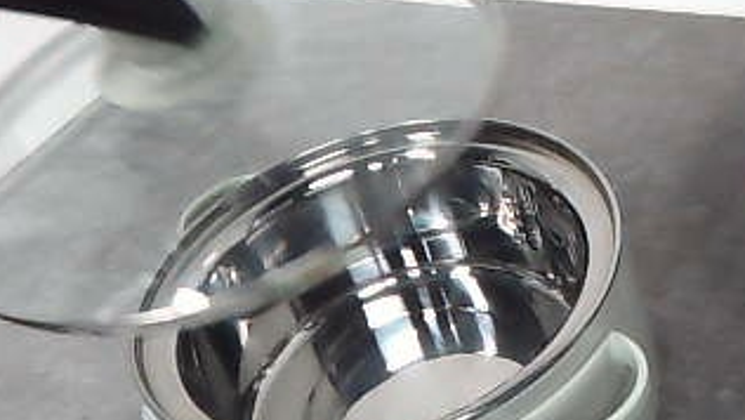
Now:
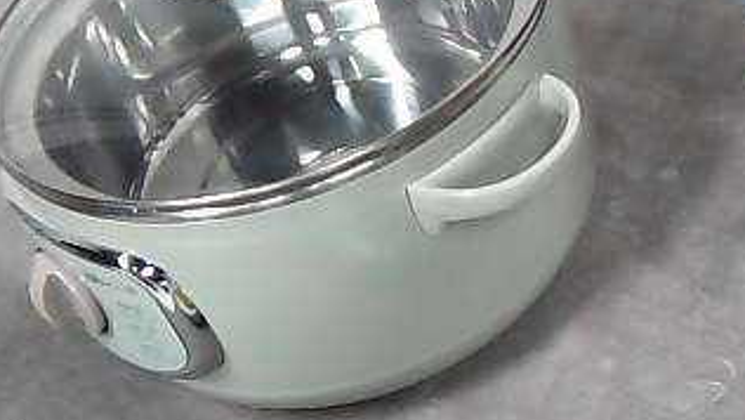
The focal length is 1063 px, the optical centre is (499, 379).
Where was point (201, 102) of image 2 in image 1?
[306, 329]
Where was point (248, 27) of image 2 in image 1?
[349, 261]
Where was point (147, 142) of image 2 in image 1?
[259, 368]
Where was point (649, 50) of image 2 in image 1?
[704, 277]
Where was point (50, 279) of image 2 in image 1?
out of view
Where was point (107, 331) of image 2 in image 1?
out of view
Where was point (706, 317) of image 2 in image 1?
out of view
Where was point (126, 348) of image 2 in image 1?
out of view
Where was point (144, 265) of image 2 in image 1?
out of view
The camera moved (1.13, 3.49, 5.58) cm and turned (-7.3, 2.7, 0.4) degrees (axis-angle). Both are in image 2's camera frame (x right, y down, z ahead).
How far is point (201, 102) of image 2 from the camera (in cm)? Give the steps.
Match in image 1: (306, 329)
Lens distortion: small
With the camera's turn undone = (306, 329) rotated by (7.3, -2.7, -0.4) degrees = (250, 192)
Disparity in y = 192 - 102 = 90 px
Pixels from centre = 192 - 379 = -187 px
Depth = (focal length * move down - pixels from centre * move ahead) / disparity = (1063 * 3.49 - (-187) * 5.58) / 90 = (3709.87 - (-1043.46)) / 90 = 4753.33 / 90 = 52.8 cm
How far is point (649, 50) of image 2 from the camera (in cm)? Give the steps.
Match in image 1: (704, 277)
Lens distortion: small
With the camera's turn undone = (704, 277) rotated by (7.3, -2.7, -0.4) degrees = (655, 138)
Disparity in y = 138 - 50 = 88 px
Pixels from centre = 138 - 379 = -241 px
Depth = (focal length * move down - pixels from centre * move ahead) / disparity = (1063 * 3.49 - (-241) * 5.58) / 88 = (3709.87 - (-1344.78)) / 88 = 5054.65 / 88 = 57.4 cm
